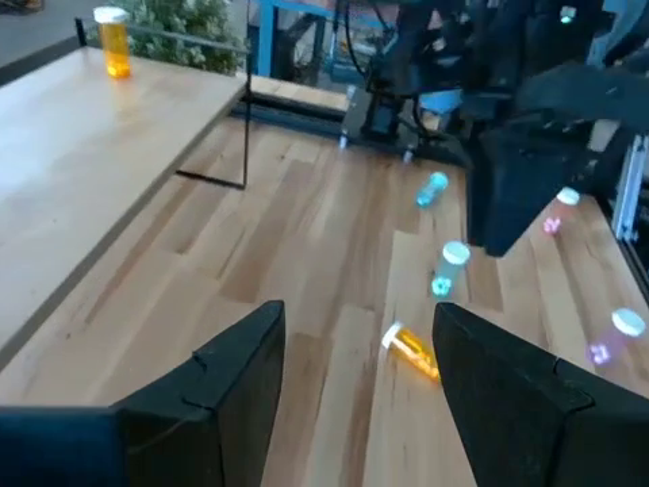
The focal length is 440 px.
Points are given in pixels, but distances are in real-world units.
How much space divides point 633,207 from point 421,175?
12.20 inches

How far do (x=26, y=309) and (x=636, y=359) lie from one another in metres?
0.54

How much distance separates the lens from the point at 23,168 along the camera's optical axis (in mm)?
321

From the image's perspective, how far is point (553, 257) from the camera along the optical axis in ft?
1.87

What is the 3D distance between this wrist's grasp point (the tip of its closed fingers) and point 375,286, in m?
0.38

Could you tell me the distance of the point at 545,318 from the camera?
48.5cm

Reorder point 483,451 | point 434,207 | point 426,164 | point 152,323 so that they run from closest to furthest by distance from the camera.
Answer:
point 483,451 → point 152,323 → point 434,207 → point 426,164

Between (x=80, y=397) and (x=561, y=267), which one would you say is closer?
(x=80, y=397)

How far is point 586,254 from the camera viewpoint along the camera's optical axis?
58.1cm

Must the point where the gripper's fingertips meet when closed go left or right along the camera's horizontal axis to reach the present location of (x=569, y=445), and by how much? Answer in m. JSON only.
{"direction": "right", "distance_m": 0.023}

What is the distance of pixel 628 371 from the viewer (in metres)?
0.44

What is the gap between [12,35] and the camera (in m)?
2.93

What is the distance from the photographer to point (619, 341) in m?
0.42

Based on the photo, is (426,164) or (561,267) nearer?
(561,267)

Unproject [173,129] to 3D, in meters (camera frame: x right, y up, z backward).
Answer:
(-0.134, 0.102, -0.391)

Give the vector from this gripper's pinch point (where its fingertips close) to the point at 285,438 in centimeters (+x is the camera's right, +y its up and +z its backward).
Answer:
(-4.2, -13.6, -23.9)

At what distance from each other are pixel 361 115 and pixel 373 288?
0.37 meters

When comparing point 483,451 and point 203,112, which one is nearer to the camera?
point 483,451

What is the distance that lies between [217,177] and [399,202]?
255 mm

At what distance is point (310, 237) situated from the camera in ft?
1.75

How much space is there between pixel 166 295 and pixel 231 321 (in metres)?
0.07

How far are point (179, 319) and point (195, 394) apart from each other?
1.249ft

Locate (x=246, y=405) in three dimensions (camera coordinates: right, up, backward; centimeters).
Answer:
(-1.2, -2.5, -6.8)

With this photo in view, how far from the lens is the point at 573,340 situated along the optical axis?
0.47m

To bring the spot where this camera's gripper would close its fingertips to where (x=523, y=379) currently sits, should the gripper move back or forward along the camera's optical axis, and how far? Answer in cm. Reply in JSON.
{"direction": "back", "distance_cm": 4.1}

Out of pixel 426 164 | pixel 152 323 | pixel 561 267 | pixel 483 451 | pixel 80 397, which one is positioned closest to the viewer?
pixel 483 451

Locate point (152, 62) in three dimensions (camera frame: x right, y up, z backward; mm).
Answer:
(-191, 200, -486)
